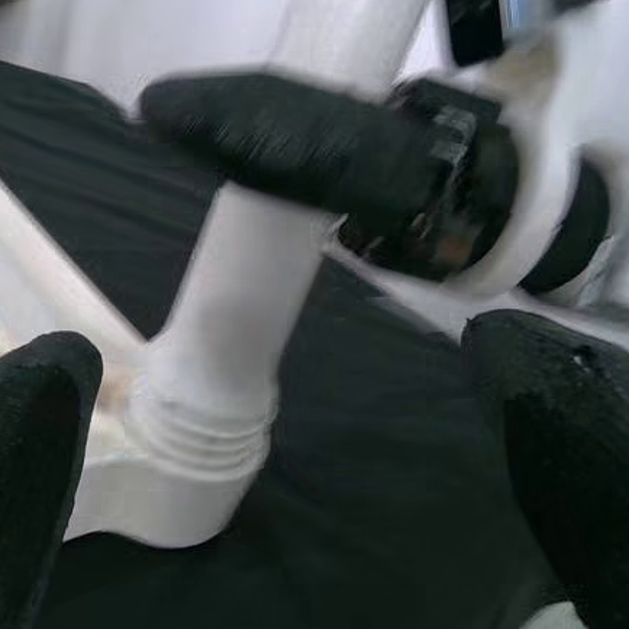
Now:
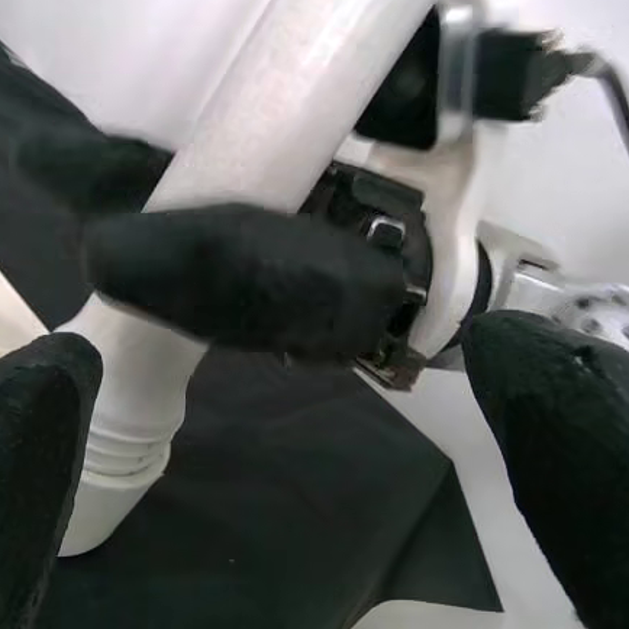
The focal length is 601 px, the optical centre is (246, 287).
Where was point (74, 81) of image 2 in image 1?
hidden
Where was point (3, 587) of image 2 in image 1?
on the gripper
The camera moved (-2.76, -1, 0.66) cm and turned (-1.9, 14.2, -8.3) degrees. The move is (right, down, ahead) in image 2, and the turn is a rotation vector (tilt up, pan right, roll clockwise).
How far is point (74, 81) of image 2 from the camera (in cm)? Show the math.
Same point in image 1: hidden, so can't triangulate
Depth ~ 68.6 cm
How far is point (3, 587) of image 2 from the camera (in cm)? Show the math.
Same point in image 1: it moves with the camera, so can't triangulate
Depth ~ 6.4 cm
